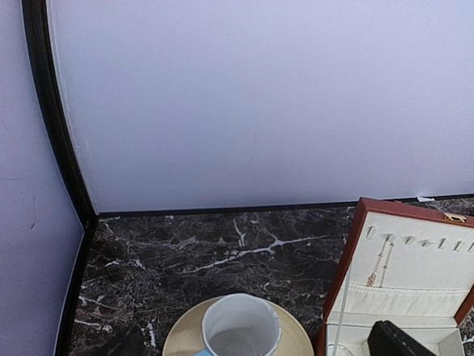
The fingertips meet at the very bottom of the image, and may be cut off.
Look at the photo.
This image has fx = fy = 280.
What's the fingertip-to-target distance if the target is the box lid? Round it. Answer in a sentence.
The Euclidean distance from the gripper fingertips to the box lid is 0.29m.
